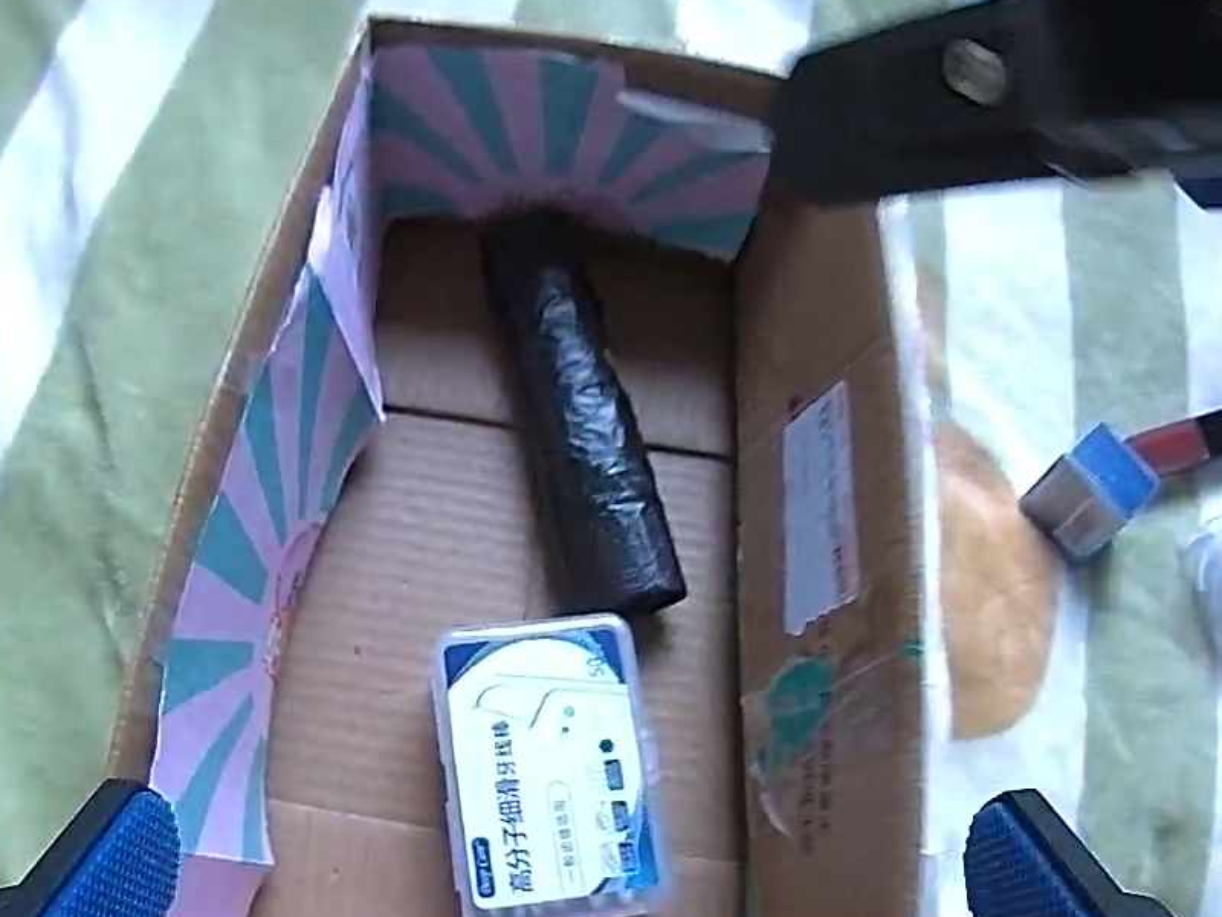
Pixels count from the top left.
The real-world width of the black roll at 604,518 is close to 4 centimeters.
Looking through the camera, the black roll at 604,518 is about 30 centimeters away.
